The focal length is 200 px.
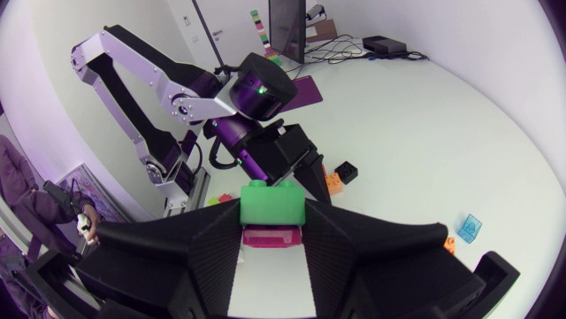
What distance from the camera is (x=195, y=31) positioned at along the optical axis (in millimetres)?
2108

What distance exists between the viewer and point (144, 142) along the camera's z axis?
1.092 feet

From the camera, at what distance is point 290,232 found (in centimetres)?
9.7

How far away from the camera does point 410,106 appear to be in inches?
17.31

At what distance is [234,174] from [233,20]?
2.328 meters

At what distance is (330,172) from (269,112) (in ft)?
0.689

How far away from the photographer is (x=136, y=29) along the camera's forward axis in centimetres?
128.1

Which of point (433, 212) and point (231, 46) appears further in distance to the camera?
point (231, 46)

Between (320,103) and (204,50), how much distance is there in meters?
2.307

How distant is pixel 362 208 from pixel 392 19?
1025 mm

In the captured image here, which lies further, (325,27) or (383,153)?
(325,27)

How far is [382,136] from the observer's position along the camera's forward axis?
40.0cm

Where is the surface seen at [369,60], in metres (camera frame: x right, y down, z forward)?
(0.406, -0.382, 0.743)

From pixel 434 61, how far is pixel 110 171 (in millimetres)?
1807

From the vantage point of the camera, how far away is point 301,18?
0.654 metres

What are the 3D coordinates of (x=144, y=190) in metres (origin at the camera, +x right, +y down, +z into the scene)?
(-0.936, 0.298, 1.202)

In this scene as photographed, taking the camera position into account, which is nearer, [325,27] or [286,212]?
[286,212]

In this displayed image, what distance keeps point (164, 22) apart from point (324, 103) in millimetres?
2264

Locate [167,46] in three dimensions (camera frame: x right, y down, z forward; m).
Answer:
(-1.187, -1.132, 1.780)

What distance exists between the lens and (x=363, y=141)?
410mm

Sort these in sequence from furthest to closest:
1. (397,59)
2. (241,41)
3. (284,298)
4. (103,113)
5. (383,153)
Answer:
(241,41), (103,113), (397,59), (383,153), (284,298)

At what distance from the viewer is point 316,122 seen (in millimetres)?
519

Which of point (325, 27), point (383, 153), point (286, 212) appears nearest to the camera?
point (286, 212)
